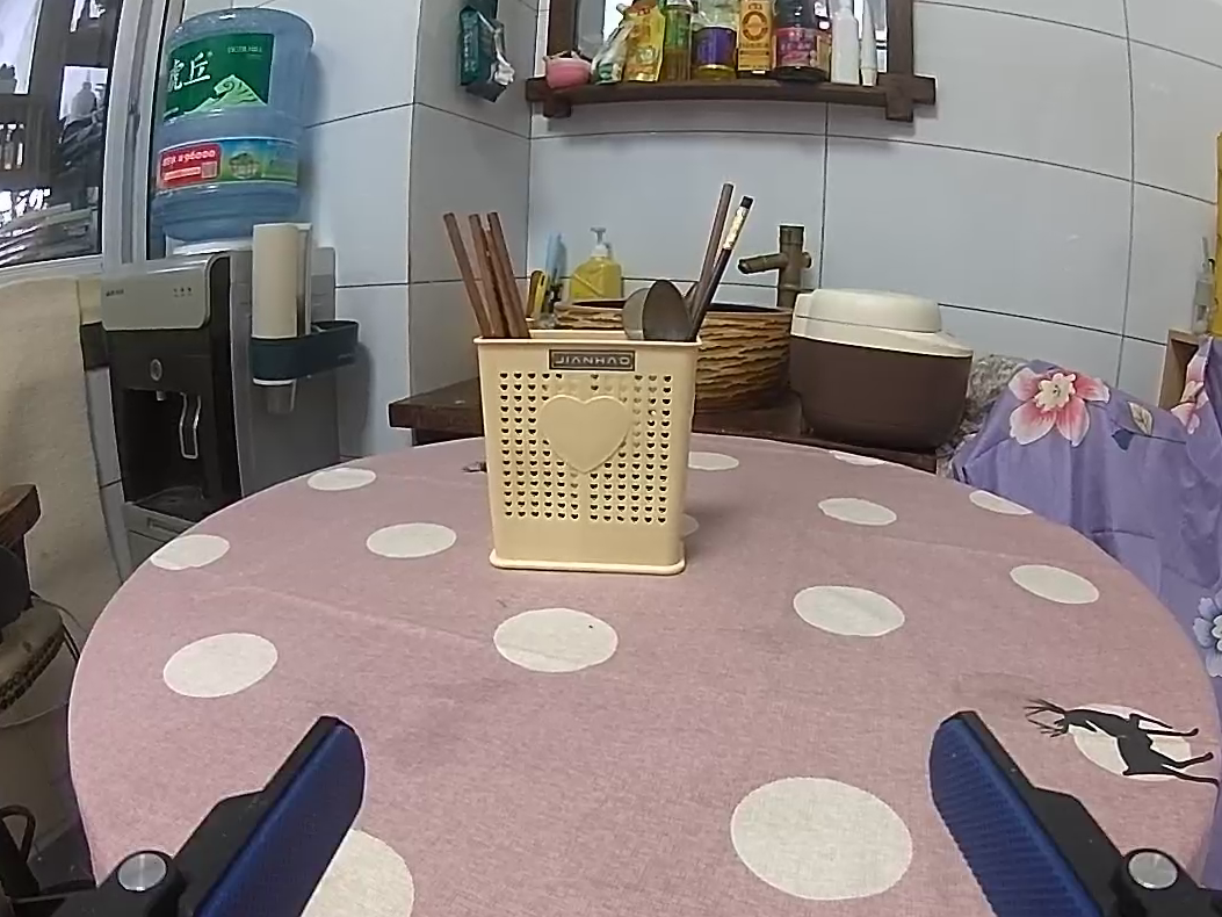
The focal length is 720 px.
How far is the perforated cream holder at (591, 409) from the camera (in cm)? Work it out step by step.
Real size ≈ 13.1 cm
Edge pixels: (486, 447), (688, 454)
Apparent size = √((688 - 486)² + (454 - 447)²) = 202 px
Depth = focal length × real size / apparent size = 720 × 13.1 / 202 = 46.7 cm
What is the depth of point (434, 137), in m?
1.024
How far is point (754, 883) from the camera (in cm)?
22.8
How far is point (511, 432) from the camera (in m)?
0.451
